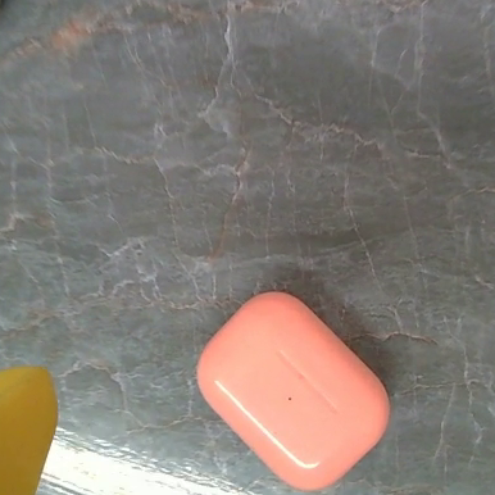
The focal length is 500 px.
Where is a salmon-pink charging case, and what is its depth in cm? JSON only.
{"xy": [282, 381], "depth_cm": 15.4}
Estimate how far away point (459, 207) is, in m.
0.174
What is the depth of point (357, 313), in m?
0.174
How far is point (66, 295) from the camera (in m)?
0.183
